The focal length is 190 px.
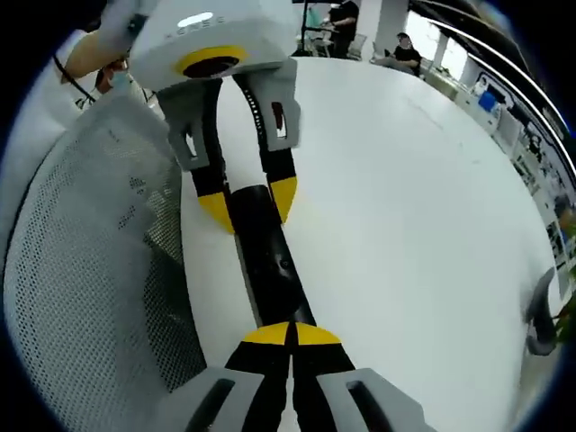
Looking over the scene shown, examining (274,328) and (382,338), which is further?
(382,338)

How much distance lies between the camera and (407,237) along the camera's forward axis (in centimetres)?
17.0

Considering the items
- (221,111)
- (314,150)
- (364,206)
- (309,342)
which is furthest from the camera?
(221,111)

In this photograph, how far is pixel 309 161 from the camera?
21.5 centimetres

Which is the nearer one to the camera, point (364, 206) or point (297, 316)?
point (297, 316)

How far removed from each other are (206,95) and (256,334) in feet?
0.445

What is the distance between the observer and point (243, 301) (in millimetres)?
143

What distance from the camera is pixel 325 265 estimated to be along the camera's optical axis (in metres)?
0.158

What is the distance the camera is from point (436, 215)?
18.3cm

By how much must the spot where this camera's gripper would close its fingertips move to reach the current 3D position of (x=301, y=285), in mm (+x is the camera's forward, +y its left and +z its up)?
(13, 3, 13)

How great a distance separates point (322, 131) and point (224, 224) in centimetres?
19.6

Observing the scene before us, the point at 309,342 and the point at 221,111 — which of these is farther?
the point at 221,111

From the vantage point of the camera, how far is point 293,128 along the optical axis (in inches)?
4.23

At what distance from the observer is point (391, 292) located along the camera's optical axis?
145mm

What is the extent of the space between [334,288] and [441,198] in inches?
7.85

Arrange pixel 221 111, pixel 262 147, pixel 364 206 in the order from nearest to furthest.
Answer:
pixel 262 147, pixel 364 206, pixel 221 111

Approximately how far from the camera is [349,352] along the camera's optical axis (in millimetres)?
123

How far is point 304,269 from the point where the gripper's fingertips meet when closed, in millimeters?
36

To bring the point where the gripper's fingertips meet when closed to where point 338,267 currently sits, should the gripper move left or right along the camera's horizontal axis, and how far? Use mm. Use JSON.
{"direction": "right", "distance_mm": 31}

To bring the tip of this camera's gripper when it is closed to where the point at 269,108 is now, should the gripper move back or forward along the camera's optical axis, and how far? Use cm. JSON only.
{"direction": "back", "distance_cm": 3.1}

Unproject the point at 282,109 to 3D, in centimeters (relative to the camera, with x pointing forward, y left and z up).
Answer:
(9.9, 0.5, 7.3)

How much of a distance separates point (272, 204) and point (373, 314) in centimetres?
13.1

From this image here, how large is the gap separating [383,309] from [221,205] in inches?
6.19

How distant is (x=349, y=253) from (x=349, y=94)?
1.230 ft

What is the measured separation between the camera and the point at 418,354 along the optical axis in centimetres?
11.5

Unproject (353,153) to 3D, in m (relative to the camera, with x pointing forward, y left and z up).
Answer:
(0.225, -0.083, 0.101)

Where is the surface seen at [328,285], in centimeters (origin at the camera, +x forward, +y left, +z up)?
(14.9, -3.1, -4.6)
